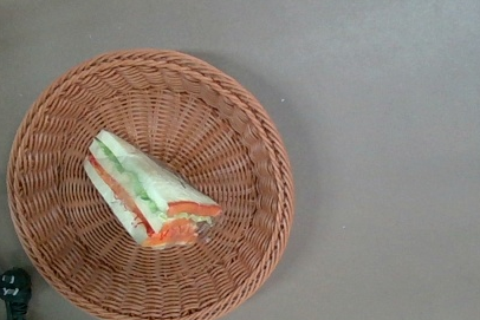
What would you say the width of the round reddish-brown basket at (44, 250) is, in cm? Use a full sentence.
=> The round reddish-brown basket at (44, 250) is roughly 29.2 cm across.
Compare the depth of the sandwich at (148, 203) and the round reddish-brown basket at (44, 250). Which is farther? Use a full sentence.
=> Of the sandwich at (148, 203) and the round reddish-brown basket at (44, 250), the camera is farther from the round reddish-brown basket.
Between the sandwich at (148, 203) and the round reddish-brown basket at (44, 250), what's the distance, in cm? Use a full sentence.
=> From the sandwich at (148, 203) to the round reddish-brown basket at (44, 250) it is 16.7 cm.
